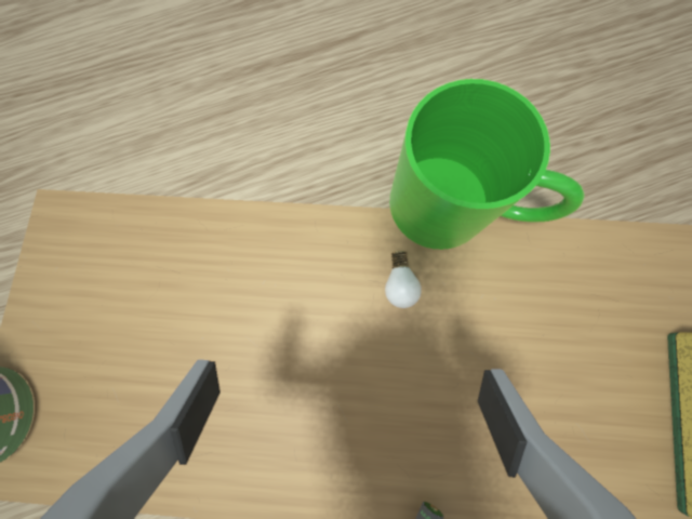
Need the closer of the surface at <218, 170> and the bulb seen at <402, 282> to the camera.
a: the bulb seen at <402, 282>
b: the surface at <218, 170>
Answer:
a
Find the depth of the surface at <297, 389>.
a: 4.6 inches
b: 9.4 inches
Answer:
b
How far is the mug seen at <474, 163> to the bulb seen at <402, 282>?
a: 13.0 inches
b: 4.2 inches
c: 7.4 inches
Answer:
b
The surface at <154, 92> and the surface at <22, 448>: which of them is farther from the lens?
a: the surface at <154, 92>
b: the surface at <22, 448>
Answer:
a
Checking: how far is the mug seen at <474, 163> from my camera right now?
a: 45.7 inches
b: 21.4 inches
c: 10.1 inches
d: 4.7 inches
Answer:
c
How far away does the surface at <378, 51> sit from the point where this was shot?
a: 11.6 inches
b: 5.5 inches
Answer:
a
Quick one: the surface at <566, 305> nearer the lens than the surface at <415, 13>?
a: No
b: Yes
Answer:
b
